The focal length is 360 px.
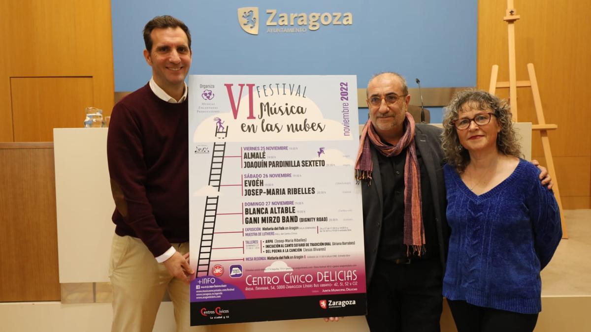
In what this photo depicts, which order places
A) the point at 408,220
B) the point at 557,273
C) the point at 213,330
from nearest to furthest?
1. the point at 408,220
2. the point at 213,330
3. the point at 557,273

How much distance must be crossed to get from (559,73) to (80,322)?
513 cm

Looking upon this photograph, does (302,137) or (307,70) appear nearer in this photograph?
(302,137)

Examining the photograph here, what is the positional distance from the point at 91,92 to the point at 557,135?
5.49 m

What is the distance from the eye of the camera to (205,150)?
1621mm

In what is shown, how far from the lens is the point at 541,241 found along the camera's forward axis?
1389 mm

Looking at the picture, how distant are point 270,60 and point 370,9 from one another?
4.30ft

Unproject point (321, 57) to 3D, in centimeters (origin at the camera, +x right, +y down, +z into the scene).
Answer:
(31, -128, 430)

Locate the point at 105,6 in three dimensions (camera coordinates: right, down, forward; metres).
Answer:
(-2.21, -1.85, 4.21)

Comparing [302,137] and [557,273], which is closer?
[302,137]

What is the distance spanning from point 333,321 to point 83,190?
1498 mm

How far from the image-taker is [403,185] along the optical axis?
160cm

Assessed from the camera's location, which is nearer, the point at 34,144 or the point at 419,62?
the point at 34,144

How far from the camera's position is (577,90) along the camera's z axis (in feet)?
13.6

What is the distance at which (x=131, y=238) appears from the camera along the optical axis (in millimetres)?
1604

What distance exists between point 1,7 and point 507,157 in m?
5.38

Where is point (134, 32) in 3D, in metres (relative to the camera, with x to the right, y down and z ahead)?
(-1.86, -1.55, 4.20)

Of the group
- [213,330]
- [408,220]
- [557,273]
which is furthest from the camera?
[557,273]

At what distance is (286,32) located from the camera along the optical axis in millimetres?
4266

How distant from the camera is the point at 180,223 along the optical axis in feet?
5.24

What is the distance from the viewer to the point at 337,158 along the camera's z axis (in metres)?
1.70

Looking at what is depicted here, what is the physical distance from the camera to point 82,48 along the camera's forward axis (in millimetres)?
4266

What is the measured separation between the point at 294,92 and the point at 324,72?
2.69m
